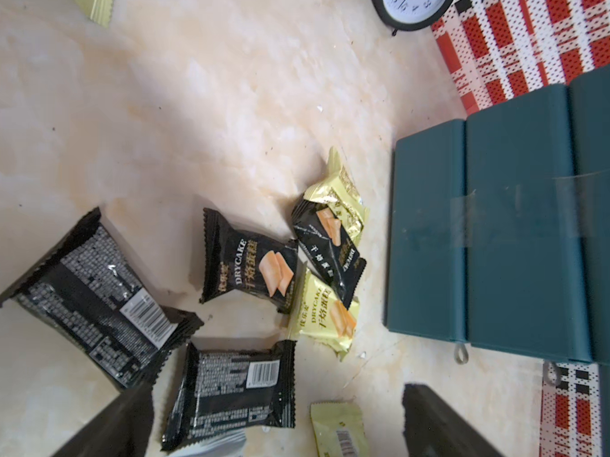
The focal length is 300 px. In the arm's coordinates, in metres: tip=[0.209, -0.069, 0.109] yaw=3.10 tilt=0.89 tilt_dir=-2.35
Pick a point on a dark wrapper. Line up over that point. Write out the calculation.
Dark wrapper: pixel (251, 263)
Spot straight below the gripper: (169, 350)
Offset right in the image ≈ 0.051 m
Offset up in the image ≈ 0.044 m
Image right, in the arm's axes = (cos(yaw), sin(yaw)) = (cos(3.10), sin(3.10)) = (-0.999, 0.042)
Image up, in the arm's axes = (-sin(yaw), cos(yaw)) = (-0.042, -0.999)
Move = offset right · image right + offset up · image up = 0.051 · (-0.999, 0.042) + 0.044 · (-0.042, -0.999) = (-0.053, -0.042) m
New position = tip + move = (0.209, -0.069) + (-0.053, -0.042) = (0.156, -0.111) m
Length of the move = √((-0.053)² + (-0.042)²) = 0.068 m
Lined up to begin with (within 0.02 m)? 0.068 ≥ 0.02, so no
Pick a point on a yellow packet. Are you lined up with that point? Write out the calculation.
Yellow packet: pixel (338, 423)
Spot straight below the gripper: (169, 350)
Offset right in the image ≈ 0.141 m
Offset up in the image ≈ -0.073 m
Image right, in the arm's axes = (cos(yaw), sin(yaw)) = (cos(3.10), sin(3.10)) = (-0.999, 0.042)
Image up, in the arm's axes = (-sin(yaw), cos(yaw)) = (-0.042, -0.999)
Move = offset right · image right + offset up · image up = 0.141 · (-0.999, 0.042) + (-0.073) · (-0.042, -0.999) = (-0.138, 0.079) m
New position = tip + move = (0.209, -0.069) + (-0.138, 0.079) = (0.071, 0.010) m
Length of the move = √((-0.138)² + 0.079²) = 0.159 m
Lined up (within 0.02 m)? 0.159 ≥ 0.02, so no
